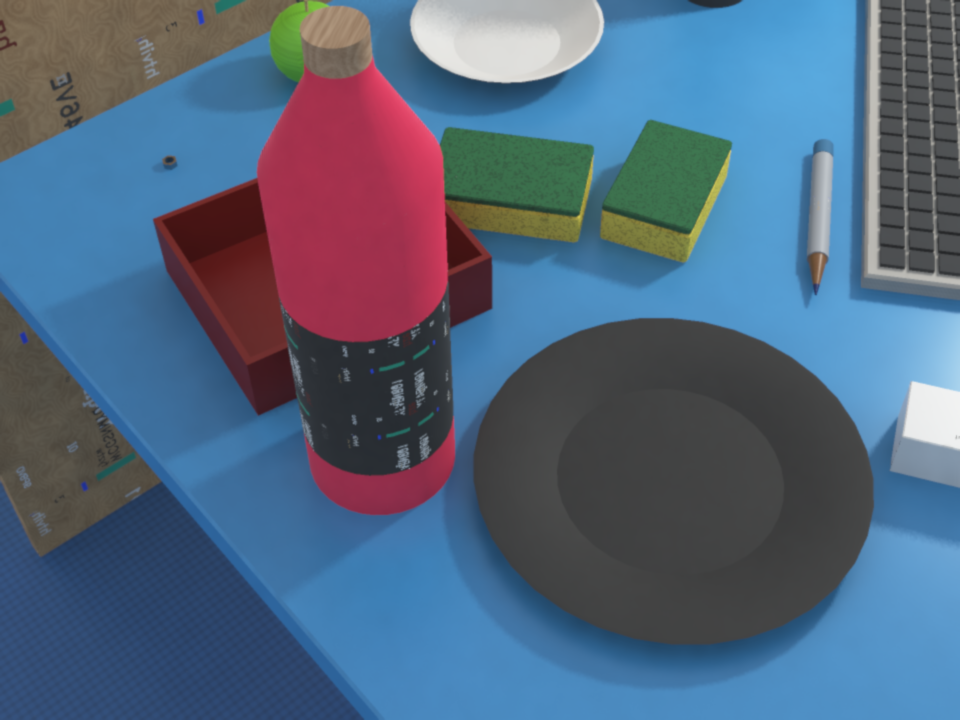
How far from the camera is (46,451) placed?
1526 millimetres

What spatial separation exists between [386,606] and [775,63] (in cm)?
55.2

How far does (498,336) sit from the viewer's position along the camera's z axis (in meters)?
0.89

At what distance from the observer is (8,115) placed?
48.34 inches

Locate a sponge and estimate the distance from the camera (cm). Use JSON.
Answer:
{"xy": [665, 190], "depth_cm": 92.2}

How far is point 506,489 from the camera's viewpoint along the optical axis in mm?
793

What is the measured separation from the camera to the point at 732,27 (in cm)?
109.1

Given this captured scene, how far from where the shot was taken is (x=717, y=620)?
736 millimetres

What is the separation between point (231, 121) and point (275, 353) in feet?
0.92

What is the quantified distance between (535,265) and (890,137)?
27.8 cm

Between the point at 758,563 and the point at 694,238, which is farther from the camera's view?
the point at 694,238

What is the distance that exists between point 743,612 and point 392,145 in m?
0.32

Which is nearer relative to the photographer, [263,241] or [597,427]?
[597,427]

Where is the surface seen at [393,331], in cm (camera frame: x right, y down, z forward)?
(-4.3, -1.4, 67.8)

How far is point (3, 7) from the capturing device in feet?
3.81

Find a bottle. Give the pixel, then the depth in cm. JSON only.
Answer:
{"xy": [361, 273], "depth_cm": 64.1}

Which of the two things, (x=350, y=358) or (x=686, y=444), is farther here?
(x=686, y=444)

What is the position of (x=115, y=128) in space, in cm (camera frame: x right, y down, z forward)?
(-27.2, -17.3, 102.0)

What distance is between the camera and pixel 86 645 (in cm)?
155.4
